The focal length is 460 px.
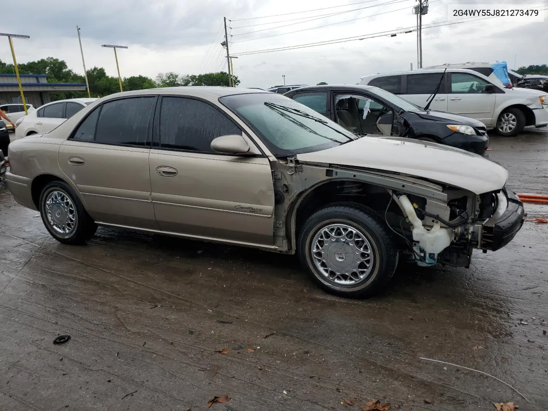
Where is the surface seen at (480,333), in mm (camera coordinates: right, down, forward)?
(1440, 891, 3195)

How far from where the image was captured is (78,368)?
2.98 m

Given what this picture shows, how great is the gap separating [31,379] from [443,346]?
2669 millimetres

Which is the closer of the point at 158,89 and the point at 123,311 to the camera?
the point at 123,311

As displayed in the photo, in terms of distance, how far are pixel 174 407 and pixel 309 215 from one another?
6.53 feet

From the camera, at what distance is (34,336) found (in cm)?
343

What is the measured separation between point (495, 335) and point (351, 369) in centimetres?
110

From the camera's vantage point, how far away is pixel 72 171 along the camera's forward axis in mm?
4957

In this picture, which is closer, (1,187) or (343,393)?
(343,393)

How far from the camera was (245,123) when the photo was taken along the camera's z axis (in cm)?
409

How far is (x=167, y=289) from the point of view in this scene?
4.12m

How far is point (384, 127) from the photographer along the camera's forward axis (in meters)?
7.40

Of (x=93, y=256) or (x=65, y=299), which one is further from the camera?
(x=93, y=256)

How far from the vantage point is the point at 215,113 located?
4238 mm

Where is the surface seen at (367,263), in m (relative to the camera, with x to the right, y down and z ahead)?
(0.74, 0.46, 3.67)

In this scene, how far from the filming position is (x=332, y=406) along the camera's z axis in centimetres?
254

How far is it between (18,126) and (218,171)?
11078mm

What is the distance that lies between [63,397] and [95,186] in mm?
2581

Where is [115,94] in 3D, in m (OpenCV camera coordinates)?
(-1.71, -1.20, 4.93)

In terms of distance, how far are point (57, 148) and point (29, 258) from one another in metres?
1.25

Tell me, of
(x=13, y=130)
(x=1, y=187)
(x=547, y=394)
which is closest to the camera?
(x=547, y=394)

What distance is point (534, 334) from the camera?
314 cm

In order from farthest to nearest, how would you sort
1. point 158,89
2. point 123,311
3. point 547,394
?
point 158,89, point 123,311, point 547,394
